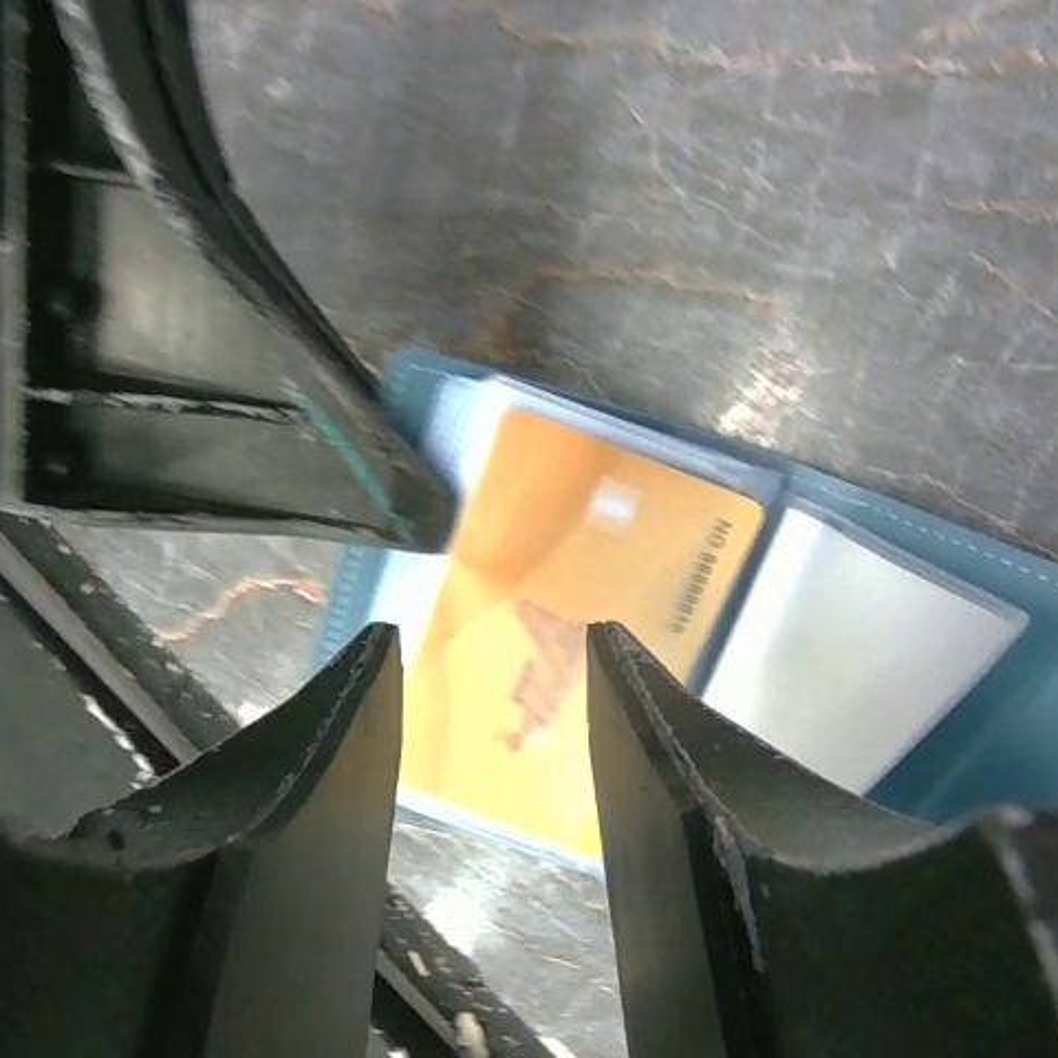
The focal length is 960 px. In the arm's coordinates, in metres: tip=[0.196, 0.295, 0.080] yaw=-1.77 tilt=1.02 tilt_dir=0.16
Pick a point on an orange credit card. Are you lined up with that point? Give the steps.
Orange credit card: pixel (600, 538)
Going straight down, the gripper lands at: (660, 618)
Offset right in the image: about -0.007 m
Offset up in the image: about 0.017 m
Image right, in the arm's axes = (cos(yaw), sin(yaw)) = (cos(-1.77), sin(-1.77)) = (-0.198, -0.980)
Image up, in the arm's axes = (-sin(yaw), cos(yaw)) = (0.980, -0.198)
Move = offset right * image right + offset up * image up = -0.007 * (-0.198, -0.980) + 0.017 * (0.980, -0.198) = (0.018, 0.003) m
New position = tip + move = (0.196, 0.295) + (0.018, 0.003) = (0.214, 0.298) m
Distance to move = sqrt(0.018^2 + 0.003^2) = 0.018 m
Lined up (within 0.02 m)? 0.018 < 0.02, so yes
